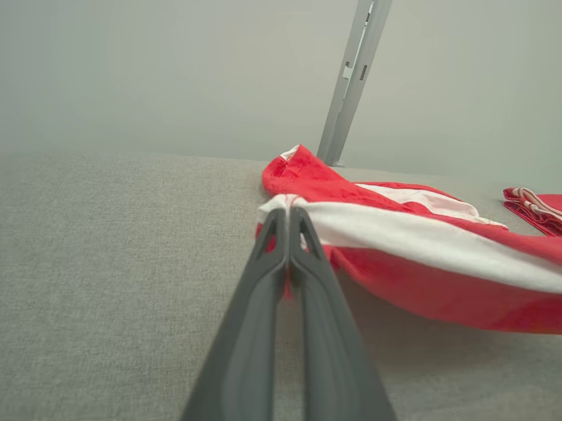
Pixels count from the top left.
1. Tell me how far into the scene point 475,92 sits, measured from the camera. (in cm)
78.0 centimetres
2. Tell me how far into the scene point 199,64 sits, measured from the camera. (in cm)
59.7 centimetres
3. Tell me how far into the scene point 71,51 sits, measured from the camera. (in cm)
53.1 centimetres
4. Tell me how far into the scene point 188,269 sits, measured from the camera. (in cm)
24.0 centimetres
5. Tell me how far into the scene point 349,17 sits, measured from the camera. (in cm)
60.6 centimetres
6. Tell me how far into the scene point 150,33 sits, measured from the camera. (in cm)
54.3 centimetres
